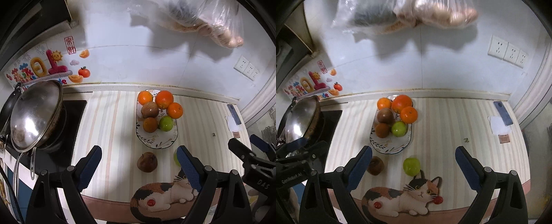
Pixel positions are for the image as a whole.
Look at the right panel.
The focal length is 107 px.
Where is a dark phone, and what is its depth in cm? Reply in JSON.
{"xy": [503, 113], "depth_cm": 41.2}
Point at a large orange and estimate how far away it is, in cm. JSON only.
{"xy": [401, 103], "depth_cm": 39.7}
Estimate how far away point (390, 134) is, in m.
0.398
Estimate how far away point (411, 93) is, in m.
0.487
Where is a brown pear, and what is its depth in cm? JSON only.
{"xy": [385, 116], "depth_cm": 38.0}
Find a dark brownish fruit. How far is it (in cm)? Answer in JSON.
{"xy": [382, 130], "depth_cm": 35.8}
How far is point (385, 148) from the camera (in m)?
0.359
